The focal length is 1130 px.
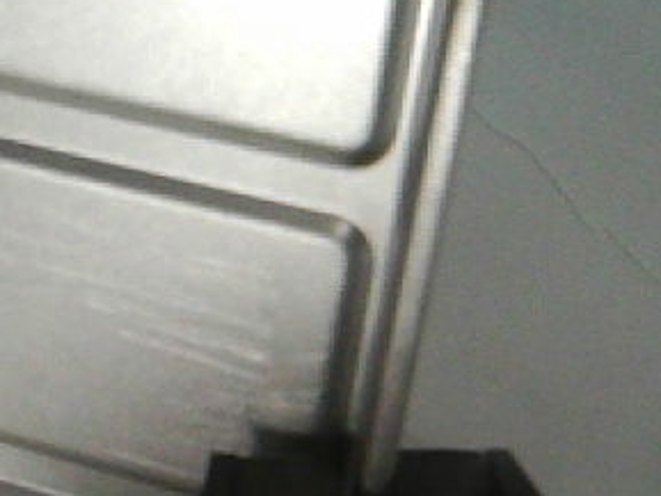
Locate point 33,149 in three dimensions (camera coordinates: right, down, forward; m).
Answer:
(-0.031, -0.010, 0.119)

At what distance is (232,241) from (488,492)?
0.04 metres

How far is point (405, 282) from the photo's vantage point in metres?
0.11

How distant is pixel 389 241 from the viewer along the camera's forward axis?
0.370ft

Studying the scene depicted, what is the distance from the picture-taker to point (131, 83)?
114 mm

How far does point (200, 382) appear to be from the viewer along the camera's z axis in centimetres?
12.0

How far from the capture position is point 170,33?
0.11 m

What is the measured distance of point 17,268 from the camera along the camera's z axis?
11.9cm

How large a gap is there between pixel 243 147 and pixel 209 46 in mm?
10

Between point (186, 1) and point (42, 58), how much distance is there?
0.02 meters

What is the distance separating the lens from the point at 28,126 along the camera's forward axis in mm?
117

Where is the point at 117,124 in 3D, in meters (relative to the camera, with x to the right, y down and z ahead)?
(-0.022, -0.013, 0.115)

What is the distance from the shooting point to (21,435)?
0.410ft

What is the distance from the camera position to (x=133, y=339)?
12.0 cm

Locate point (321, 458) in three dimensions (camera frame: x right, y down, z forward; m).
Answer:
(-0.001, 0.022, 0.117)

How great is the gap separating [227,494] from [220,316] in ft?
0.07

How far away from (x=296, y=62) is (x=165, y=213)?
0.02m

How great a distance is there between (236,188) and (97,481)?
0.04m
